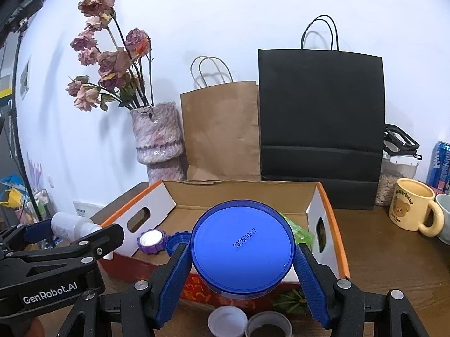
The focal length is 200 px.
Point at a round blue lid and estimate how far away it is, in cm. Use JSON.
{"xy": [242, 243], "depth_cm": 11.5}
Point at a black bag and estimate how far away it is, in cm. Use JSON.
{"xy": [322, 101], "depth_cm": 31.1}
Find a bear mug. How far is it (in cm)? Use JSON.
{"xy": [404, 207], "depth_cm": 27.7}
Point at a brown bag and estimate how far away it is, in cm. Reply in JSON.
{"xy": [220, 115], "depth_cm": 41.8}
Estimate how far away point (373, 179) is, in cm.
33.7
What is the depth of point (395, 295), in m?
0.056
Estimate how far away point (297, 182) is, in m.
0.342
